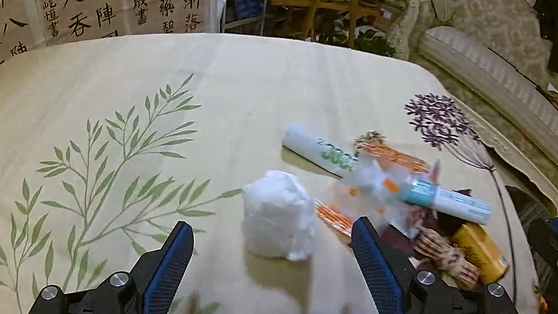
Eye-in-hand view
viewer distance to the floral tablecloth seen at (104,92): 230 mm.
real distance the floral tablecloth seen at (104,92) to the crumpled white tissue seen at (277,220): 227 mm.
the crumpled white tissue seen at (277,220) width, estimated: 36 mm.
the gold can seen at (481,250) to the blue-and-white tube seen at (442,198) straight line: 49 mm.
